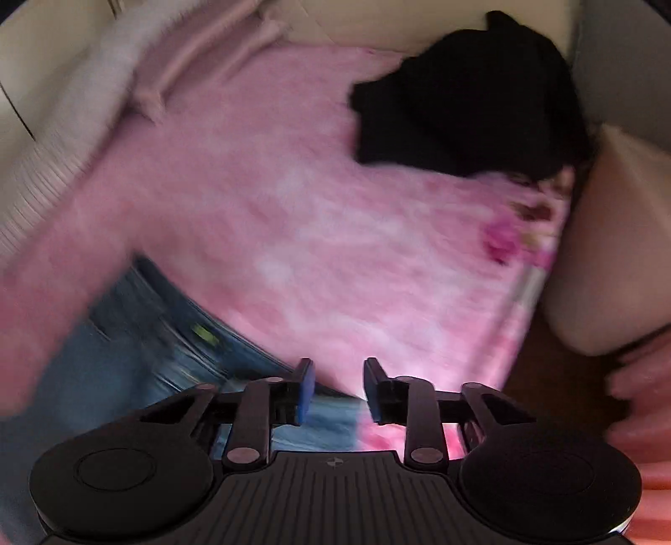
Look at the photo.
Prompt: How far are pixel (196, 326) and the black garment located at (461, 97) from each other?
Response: approximately 0.433 m

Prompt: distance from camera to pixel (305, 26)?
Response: approximately 0.638 m

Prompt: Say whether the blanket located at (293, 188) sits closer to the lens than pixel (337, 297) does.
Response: no

